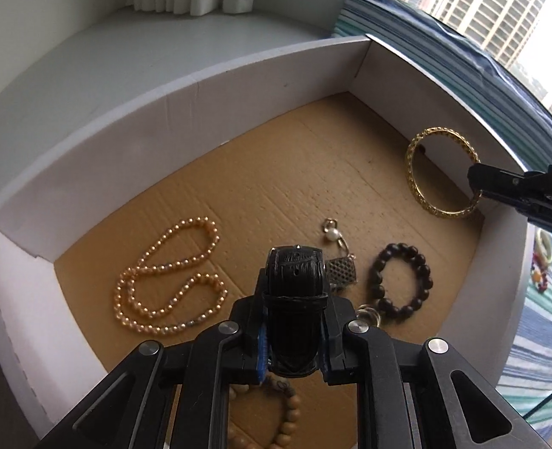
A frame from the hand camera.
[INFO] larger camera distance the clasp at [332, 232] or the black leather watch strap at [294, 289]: The clasp
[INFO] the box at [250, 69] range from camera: 8 inches
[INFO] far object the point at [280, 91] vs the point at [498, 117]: The point at [498, 117]
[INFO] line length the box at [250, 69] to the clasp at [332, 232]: 7 inches
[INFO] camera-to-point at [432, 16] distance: 16 inches
